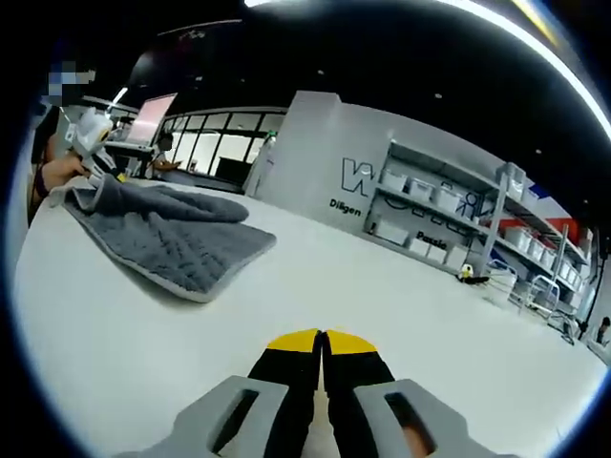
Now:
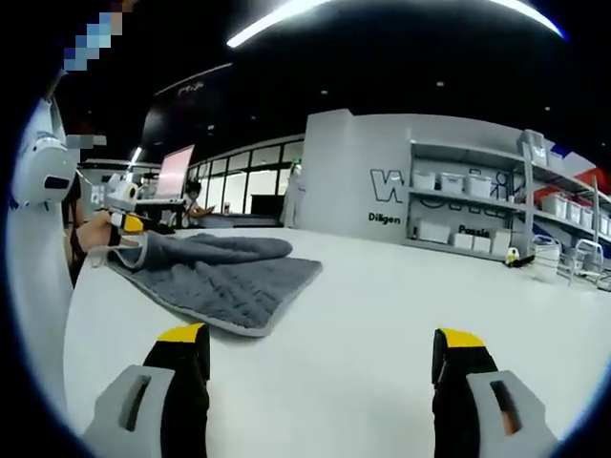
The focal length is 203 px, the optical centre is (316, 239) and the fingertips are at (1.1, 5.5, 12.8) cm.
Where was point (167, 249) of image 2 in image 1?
[123, 192]
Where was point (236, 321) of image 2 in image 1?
[178, 281]
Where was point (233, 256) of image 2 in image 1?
[187, 210]
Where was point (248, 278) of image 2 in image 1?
[199, 237]
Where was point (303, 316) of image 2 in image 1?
[248, 287]
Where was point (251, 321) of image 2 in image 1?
[194, 283]
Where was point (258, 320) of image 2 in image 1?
[202, 284]
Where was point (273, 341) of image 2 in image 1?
[213, 308]
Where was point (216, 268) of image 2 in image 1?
[168, 222]
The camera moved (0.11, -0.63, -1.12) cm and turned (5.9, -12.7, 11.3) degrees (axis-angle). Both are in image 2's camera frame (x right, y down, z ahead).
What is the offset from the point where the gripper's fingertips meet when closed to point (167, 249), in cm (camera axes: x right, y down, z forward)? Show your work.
In image 1: (123, 192)
Lens distortion: too large to triangulate
Depth by eye ~ 24.7 cm
Right of the camera ~ -22.6 cm
Down from the camera ~ 1.6 cm
Offset = (right, down, depth) - fingertips = (-22.6, 1.6, 24.7) - (1.1, 5.5, 12.8) = (-23.7, -3.9, 11.9) cm
Would the fingertips close on that exact spot? no
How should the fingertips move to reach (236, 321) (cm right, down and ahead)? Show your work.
In image 1: (178, 281)
Lens distortion: too large to triangulate
Depth by eye ~ 15.3 cm
Right of the camera ~ -6.8 cm
Down from the camera ~ 7.0 cm
Offset = (right, down, depth) - fingertips = (-6.8, 7.0, 15.3) - (1.1, 5.5, 12.8) = (-7.9, 1.5, 2.5) cm
Would the fingertips close on that exact spot? no
